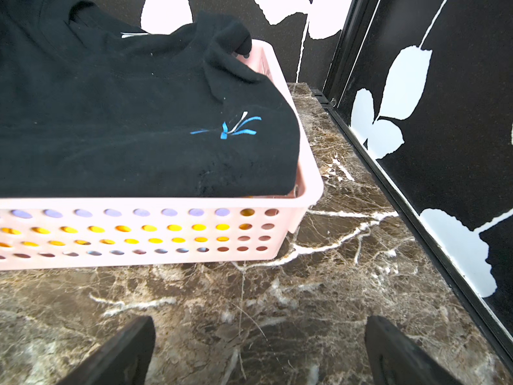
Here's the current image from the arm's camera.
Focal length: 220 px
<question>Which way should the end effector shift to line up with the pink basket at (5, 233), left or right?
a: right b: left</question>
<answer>b</answer>
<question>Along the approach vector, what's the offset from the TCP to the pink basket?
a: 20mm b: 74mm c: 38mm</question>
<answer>c</answer>
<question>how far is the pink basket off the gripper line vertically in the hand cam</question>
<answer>Up: 17mm</answer>
